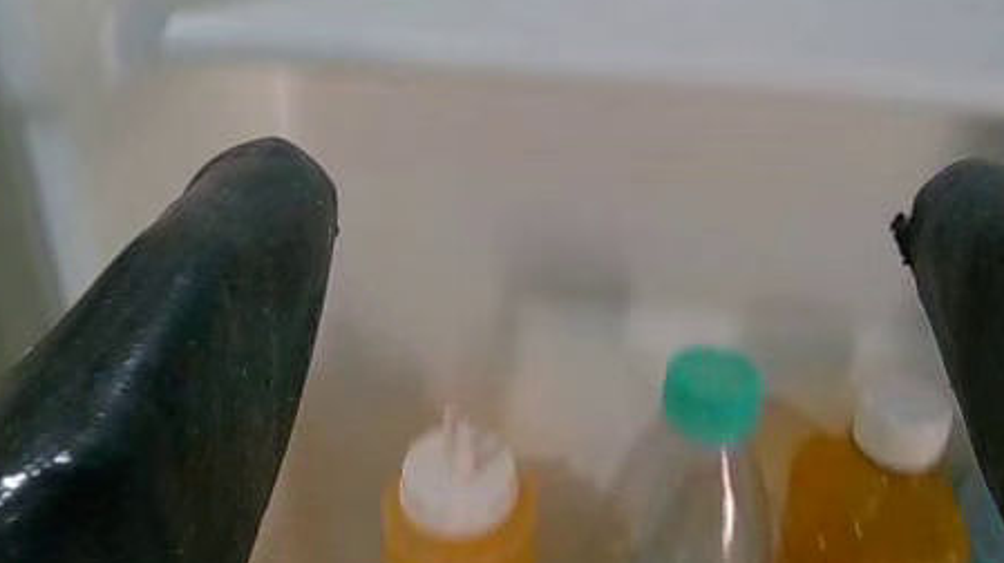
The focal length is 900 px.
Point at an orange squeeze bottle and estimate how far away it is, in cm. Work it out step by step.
Pixel: (457, 550)
Opposite edges: (385, 544), (535, 544)
Size in pixels = 535 - 385 = 150 px
Physical size ≈ 5.0 cm
Depth = focal length × physical size / size in pixels = 900 × 5.0 / 150 = 30.0 cm
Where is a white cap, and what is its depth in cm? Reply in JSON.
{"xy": [904, 423], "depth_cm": 28.2}
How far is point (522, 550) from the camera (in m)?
0.302
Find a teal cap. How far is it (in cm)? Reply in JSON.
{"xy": [712, 396], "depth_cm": 27.5}
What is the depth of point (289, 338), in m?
0.085
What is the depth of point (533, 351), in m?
0.350
